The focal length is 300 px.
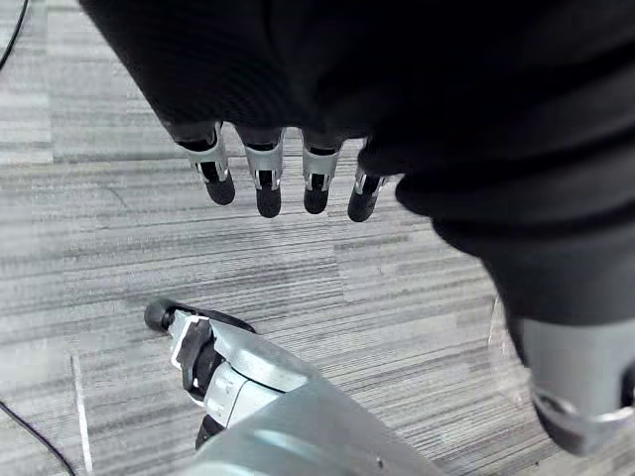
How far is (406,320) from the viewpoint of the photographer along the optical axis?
2.052ft

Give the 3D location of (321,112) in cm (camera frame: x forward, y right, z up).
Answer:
(7.4, -0.1, 3.3)

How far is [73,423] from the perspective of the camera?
1.533 feet

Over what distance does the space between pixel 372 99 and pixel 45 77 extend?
683mm

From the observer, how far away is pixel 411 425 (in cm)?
59.9

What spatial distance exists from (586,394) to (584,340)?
2.2cm

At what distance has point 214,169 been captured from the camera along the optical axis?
0.14 metres

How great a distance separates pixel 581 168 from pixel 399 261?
23.55 inches

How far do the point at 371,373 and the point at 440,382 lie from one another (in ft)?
0.51

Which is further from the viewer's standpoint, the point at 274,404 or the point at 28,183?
the point at 28,183

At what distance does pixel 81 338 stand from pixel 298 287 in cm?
35.8

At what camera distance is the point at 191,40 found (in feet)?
0.20

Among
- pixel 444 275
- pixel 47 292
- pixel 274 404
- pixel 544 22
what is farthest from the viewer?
pixel 444 275

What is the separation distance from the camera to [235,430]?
135 millimetres

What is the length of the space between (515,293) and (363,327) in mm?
542

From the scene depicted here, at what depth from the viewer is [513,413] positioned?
667mm

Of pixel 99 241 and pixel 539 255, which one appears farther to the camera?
pixel 99 241

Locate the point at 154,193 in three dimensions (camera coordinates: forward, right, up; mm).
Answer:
(526, -299, 94)

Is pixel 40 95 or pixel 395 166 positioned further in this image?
pixel 40 95

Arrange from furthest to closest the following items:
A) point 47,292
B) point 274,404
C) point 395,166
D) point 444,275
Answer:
1. point 444,275
2. point 47,292
3. point 274,404
4. point 395,166

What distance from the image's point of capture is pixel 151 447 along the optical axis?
494mm

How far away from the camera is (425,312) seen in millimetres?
639

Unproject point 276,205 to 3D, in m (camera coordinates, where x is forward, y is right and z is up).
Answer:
(0.194, -0.032, 0.027)
